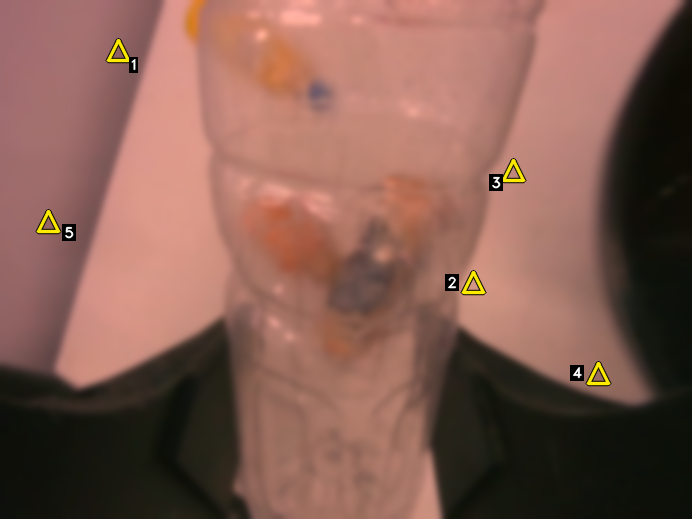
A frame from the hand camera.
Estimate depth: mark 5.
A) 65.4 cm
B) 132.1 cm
A

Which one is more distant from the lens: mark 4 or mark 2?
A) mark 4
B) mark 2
B

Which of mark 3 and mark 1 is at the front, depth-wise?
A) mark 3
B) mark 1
A

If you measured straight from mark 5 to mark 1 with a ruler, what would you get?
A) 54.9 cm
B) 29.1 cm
B

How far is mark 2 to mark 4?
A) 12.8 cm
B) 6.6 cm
A

